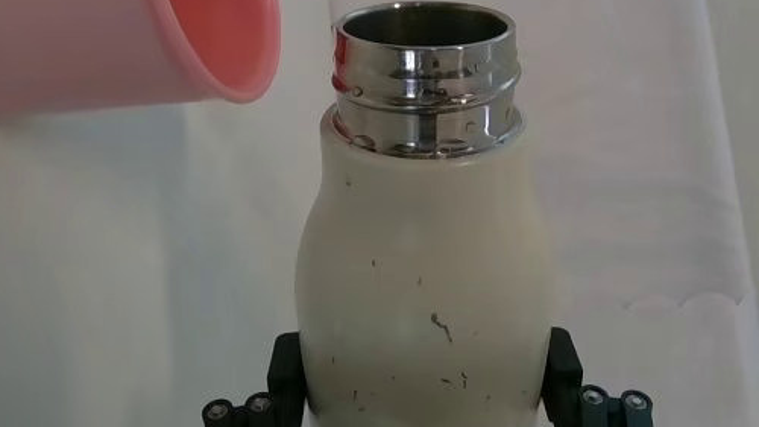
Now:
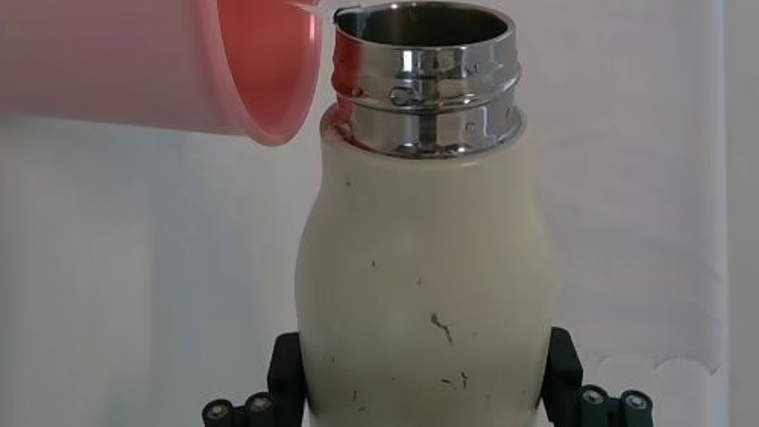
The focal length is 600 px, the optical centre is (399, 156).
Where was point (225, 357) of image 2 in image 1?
[254, 337]
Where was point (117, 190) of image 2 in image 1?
[125, 181]
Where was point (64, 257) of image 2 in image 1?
[84, 240]
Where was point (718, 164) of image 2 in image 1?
[711, 99]
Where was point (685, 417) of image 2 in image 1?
[717, 349]
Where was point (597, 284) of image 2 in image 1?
[610, 233]
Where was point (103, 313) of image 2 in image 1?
[128, 291]
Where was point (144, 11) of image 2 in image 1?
out of view
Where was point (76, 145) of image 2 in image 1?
[81, 140]
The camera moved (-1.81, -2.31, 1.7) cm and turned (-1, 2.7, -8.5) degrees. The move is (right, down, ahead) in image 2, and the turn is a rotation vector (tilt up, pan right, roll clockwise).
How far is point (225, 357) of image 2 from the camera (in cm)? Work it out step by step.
Match in image 1: (254, 337)
Lens distortion: small
Without the rotation = (254, 337) rotated by (1, -2.7, 8.5) degrees = (200, 302)
Disparity in y = 302 - 357 = -55 px
Pixels from centre = 302 - 156 = 146 px
Depth = (focal length * move down - pixels from centre * move ahead) / disparity = (600 * (-2.31) - 146 * 1.7) / (-55) = (-1386 - 248.2) / (-55) = -1634.2 / (-55) = 29.7 cm
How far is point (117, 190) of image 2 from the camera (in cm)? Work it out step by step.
Match in image 1: (125, 181)
Lens distortion: small
Without the rotation = (125, 181) rotated by (1, -2.7, 8.5) degrees = (90, 127)
Disparity in y = 127 - 190 = -63 px
Pixels from centre = 127 - 156 = -29 px
Depth = (focal length * move down - pixels from centre * move ahead) / disparity = (600 * (-2.31) - (-29) * 1.7) / (-63) = (-1386 - (-49.3)) / (-63) = -1336.7 / (-63) = 21.2 cm
